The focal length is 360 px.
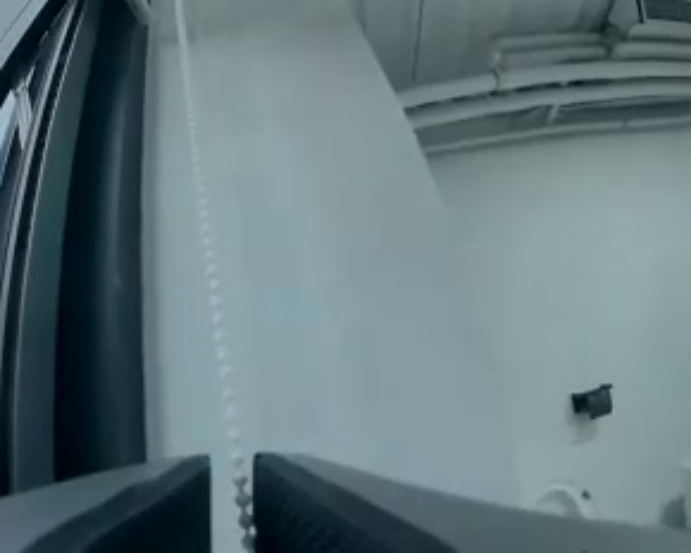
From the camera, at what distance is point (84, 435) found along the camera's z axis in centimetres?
16.8

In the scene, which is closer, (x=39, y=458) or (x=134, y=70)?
(x=39, y=458)

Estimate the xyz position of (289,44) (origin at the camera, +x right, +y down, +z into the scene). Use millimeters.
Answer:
(-43, -232, 323)

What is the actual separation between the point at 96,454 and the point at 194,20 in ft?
1.537

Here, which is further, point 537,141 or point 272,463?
point 537,141

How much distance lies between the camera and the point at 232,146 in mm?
283

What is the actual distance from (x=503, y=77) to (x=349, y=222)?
2021 millimetres

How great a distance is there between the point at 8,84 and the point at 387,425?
18.72 inches

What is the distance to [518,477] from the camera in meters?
0.199

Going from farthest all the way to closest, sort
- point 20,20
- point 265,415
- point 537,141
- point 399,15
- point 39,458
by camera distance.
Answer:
point 537,141, point 399,15, point 20,20, point 265,415, point 39,458

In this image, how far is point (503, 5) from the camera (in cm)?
159.2

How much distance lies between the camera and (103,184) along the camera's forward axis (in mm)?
230

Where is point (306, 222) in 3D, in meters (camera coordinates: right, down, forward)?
(-0.027, -0.038, 0.256)

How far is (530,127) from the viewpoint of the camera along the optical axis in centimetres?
219.1

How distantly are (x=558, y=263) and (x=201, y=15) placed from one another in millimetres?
2023

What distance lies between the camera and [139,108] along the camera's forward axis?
288 millimetres

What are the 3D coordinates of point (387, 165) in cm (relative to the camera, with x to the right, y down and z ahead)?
(3.3, -8.1, 26.8)

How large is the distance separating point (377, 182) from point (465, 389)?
0.150m

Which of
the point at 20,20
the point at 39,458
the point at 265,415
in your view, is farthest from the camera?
the point at 20,20

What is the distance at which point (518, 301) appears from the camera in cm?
182.0

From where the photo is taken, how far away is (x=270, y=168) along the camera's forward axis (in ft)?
0.895

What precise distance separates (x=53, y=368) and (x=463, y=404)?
24.9cm

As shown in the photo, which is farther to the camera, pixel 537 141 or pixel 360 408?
pixel 537 141
